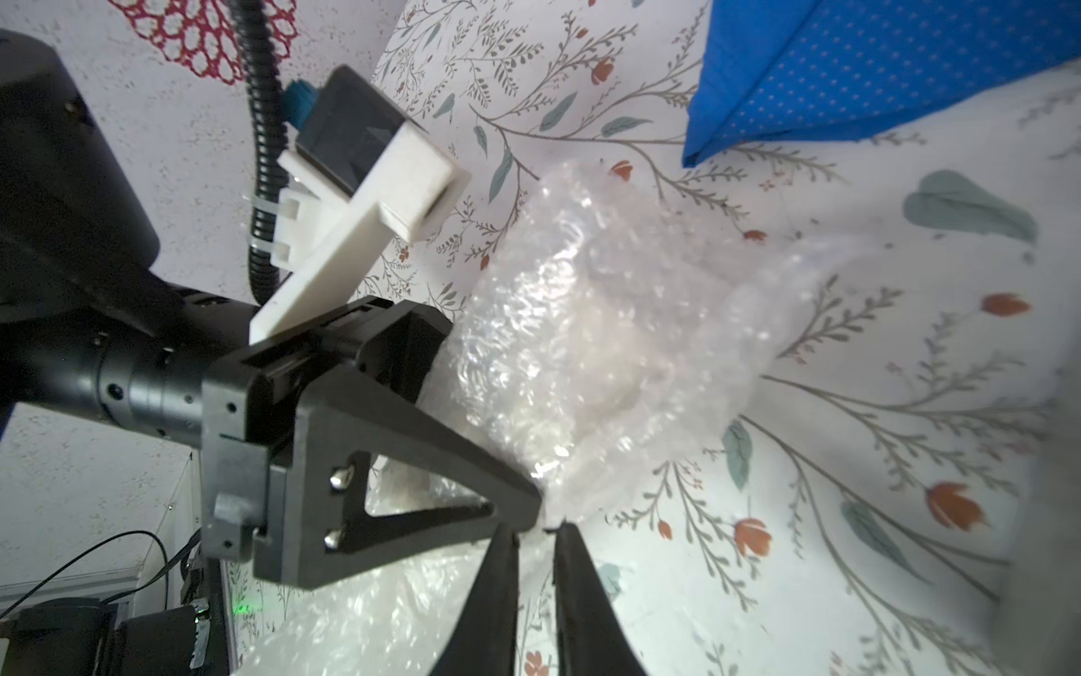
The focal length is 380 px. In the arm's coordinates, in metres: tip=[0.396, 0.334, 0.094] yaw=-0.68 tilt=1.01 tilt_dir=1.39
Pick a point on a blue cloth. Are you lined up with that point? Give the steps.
Blue cloth: pixel (812, 69)
Spot straight below the gripper: (654, 527)
Gap right in the picture ≈ 0.086 m
Gap up in the picture ≈ 0.144 m
Picture right, in the arm's axes = (cos(yaw), sin(yaw)) = (cos(-0.68), sin(-0.68)) = (0.778, -0.629)
Picture up, in the arm's axes = (-sin(yaw), cos(yaw)) = (0.629, 0.778)
Move = gap right × picture right + gap up × picture up = 0.086 × (0.778, -0.629) + 0.144 × (0.629, 0.778) = (0.157, 0.058) m
Goal = tip + move = (0.396, 0.334) + (0.157, 0.058) = (0.553, 0.392) m
Length of the move = √(0.157² + 0.058²) = 0.167 m
Lined up (within 0.02 m)? 0.167 ≥ 0.02, so no
